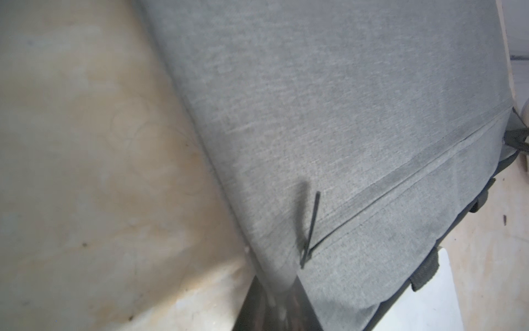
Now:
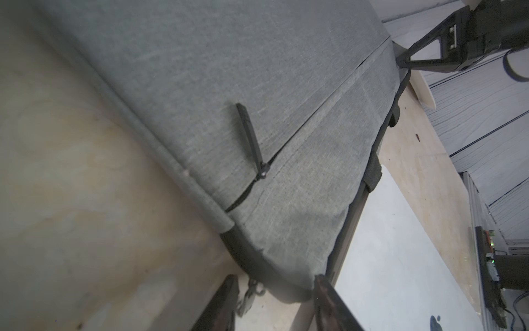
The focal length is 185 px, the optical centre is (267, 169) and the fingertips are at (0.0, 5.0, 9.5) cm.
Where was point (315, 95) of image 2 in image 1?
[393, 173]
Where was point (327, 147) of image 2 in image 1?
[381, 236]
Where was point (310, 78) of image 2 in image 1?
[396, 153]
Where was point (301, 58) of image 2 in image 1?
[395, 128]
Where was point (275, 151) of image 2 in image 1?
[323, 235]
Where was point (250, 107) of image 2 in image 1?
[318, 186]
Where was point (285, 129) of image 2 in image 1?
[343, 212]
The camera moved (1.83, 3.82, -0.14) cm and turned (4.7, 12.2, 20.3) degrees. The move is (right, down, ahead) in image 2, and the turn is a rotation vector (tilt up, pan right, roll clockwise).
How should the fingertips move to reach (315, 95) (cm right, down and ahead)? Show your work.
Same point in image 1: (393, 173)
Lens distortion: small
With the camera's turn undone = (393, 173) rotated by (-4.7, -12.2, -20.3) degrees = (339, 154)
Disparity in y = 154 − 95 = 59 px
Pixels from centre = 154 − 169 = -15 px
Depth = (focal length × move down − pixels from centre × move ahead) ÷ disparity = (185 × 3.82 − (-15) × (-0.14)) ÷ 59 = (706.7 − 2.1) ÷ 59 = 704.6 ÷ 59 = 11.9 cm
Right of the camera ≈ 3.1 cm
Down from the camera ≈ -4.5 cm
From the fingertips = (right, down, depth) − fingertips = (3.1, -4.5, 11.9) − (0.0, 5.0, 9.5) = (3.1, -9.5, 2.4) cm
If I closed now, would that point be between the fingertips? no
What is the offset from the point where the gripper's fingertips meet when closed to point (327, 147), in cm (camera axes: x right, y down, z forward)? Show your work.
Same point in image 1: (381, 236)
Lens distortion: small, but non-square pixels can throw off triangulation
Depth ≈ 12.6 cm
Right of the camera = (x − centre x) × depth ÷ focal length = (327 − 267) × 12.6 ÷ 185 = 4.1 cm
Down from the camera = (y − centre y) × depth ÷ focal length = (147 − 169) × 12.6 ÷ 185 = -1.5 cm
From the fingertips = (right, down, depth) − fingertips = (4.1, -1.5, 12.6) − (0.0, 5.0, 9.5) = (4.1, -6.5, 3.1) cm
If I closed now, would that point be between the fingertips? no
